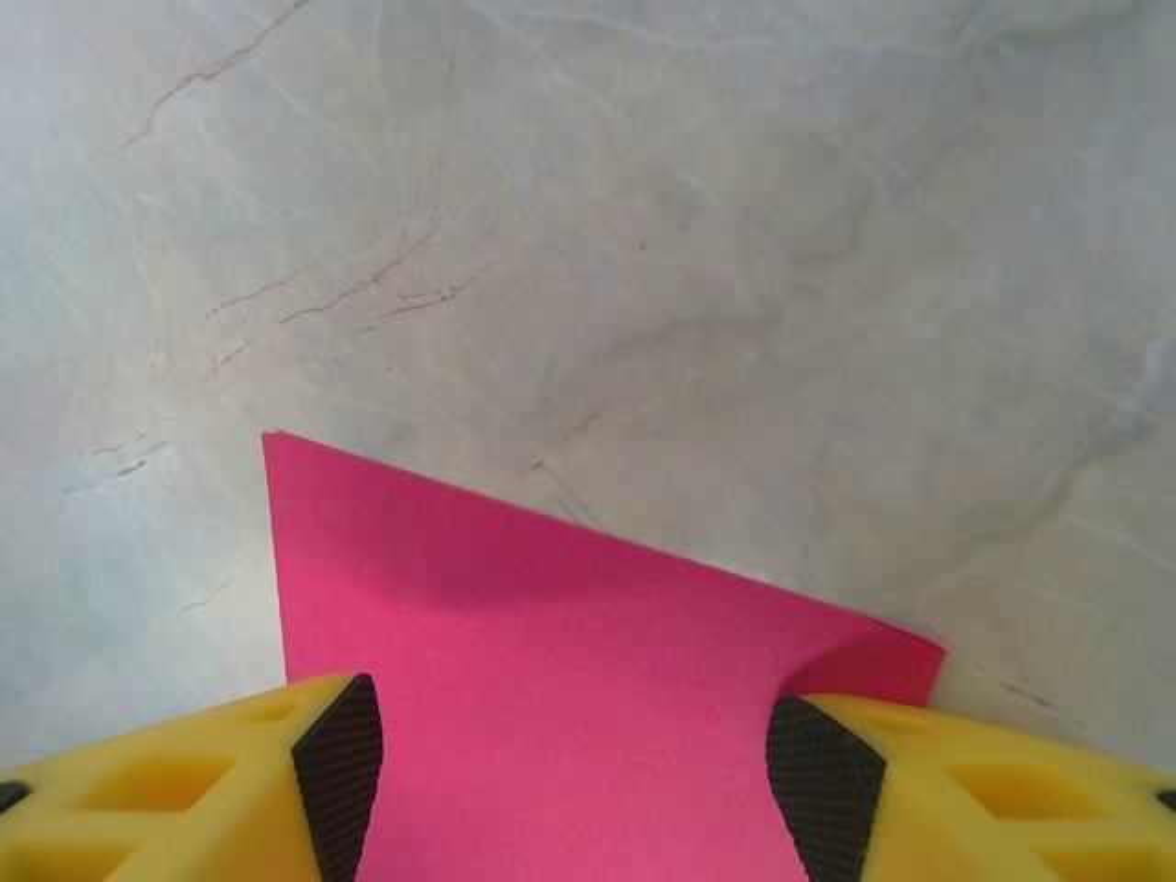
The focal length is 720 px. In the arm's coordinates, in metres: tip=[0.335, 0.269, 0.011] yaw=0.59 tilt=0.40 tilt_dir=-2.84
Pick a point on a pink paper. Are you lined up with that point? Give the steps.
Pink paper: pixel (577, 680)
Going straight down, the gripper lands at: (607, 685)
Error right in the picture ≈ -0.004 m
Error up in the picture ≈ -0.001 m
Picture right, in the arm's axes = (cos(yaw), sin(yaw)) = (cos(0.59), sin(0.59)) = (0.831, 0.556)
Picture up, in the arm's axes = (-sin(yaw), cos(yaw)) = (-0.556, 0.831)
Move = error right · picture right + error up · picture up = -0.004 · (0.831, 0.556) + (-0.001) · (-0.556, 0.831) = (-0.003, -0.003) m
Goal = tip + move = (0.335, 0.269) + (-0.003, -0.003) = (0.332, 0.266) m
Distance to move = √((-0.003)² + (-0.003)²) = 0.004 m
Lined up (within 0.02 m)? 0.004 < 0.02, so yes
